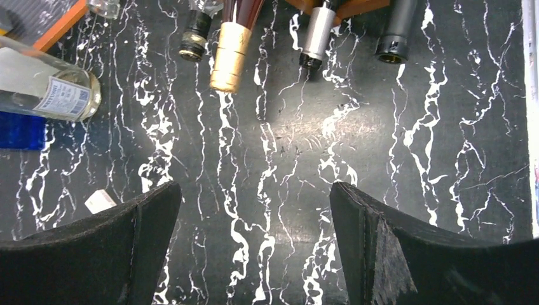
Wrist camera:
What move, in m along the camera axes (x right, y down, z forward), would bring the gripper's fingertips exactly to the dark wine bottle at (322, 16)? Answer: [0.070, -0.181, 0.172]
